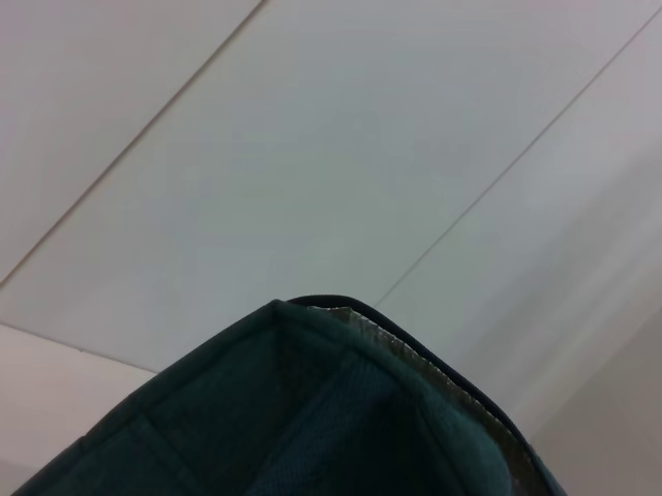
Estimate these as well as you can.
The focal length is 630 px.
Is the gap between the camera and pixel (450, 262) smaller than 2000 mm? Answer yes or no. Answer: Yes
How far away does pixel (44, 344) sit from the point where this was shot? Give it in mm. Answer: 436 mm
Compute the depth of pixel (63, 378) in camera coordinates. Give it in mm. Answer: 424 mm
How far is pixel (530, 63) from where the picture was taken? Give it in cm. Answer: 58.9 cm
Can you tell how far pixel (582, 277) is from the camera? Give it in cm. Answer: 105.4 cm
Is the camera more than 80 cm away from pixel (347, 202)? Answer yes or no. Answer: No
